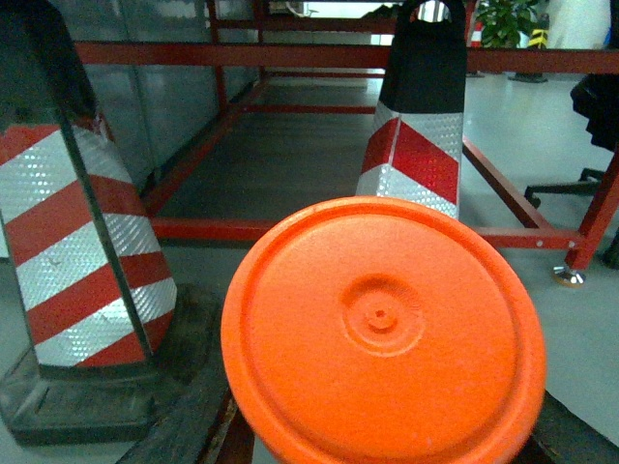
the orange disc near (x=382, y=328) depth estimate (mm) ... 64
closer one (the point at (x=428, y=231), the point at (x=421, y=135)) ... point at (x=428, y=231)
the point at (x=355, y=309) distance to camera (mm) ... 64
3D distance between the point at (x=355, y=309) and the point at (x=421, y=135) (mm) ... 549
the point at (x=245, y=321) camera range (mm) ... 64
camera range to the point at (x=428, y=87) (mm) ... 543
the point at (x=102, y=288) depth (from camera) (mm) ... 611
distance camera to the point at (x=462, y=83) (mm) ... 554
